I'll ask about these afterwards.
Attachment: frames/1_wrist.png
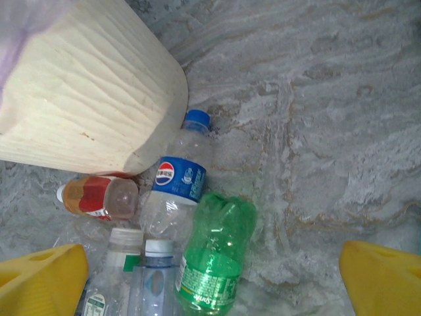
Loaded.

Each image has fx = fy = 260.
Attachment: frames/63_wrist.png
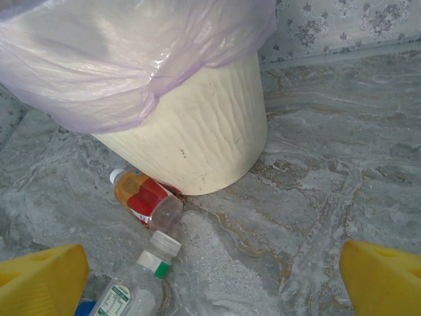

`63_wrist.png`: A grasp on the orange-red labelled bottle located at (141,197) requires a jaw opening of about 0.055 m.
